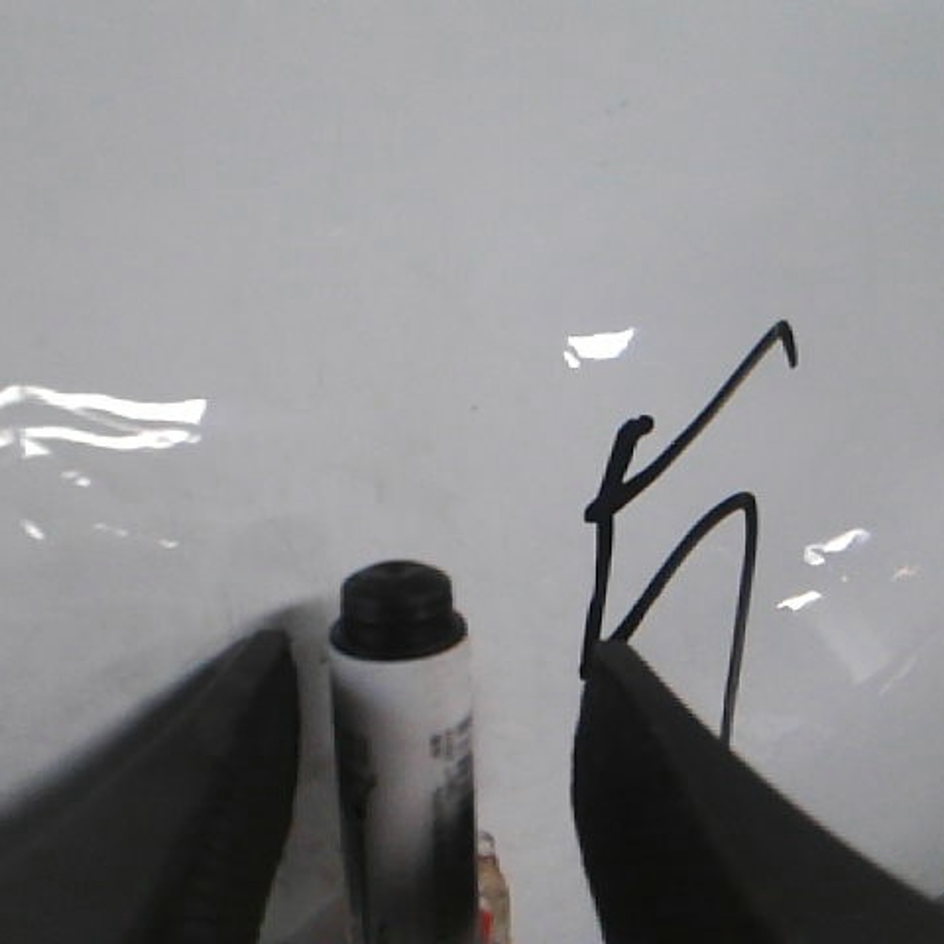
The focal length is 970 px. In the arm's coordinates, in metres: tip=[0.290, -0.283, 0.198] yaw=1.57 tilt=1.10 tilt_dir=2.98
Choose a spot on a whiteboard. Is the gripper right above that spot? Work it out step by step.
Whiteboard: pixel (221, 305)
Going straight down, the gripper lands at: (434, 708)
Error right in the picture ≈ -0.035 m
Error up in the picture ≈ 0.036 m
Picture right, in the arm's axes = (cos(yaw), sin(yaw)) = (cos(1.57), sin(1.57)) = (0.001, 1.000)
Picture up, in the arm's axes = (-sin(yaw), cos(yaw)) = (-1.000, 0.001)
Move = error right × picture right + error up × picture up = -0.035 × (0.001, 1.000) + 0.036 × (-1.000, 0.001) = (-0.036, -0.035) m
Target = tip + move = (0.290, -0.283) + (-0.036, -0.035) = (0.254, -0.318) m
Length of the move = √((-0.036)² + (-0.035)²) = 0.050 m
Lined up (within 0.02 m)? 0.050 ≥ 0.02, so no
